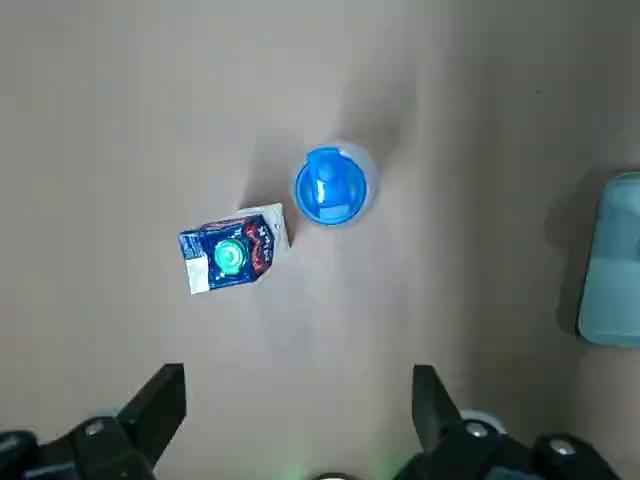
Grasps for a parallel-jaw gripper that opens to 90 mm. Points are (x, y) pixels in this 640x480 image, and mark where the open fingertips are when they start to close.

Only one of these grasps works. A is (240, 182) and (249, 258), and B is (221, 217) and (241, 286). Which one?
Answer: B

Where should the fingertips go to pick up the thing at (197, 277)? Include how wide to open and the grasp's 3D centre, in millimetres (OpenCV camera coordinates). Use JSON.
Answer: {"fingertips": [[213, 216], [238, 287]], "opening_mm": 87, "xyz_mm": [-110, 8, 445]}

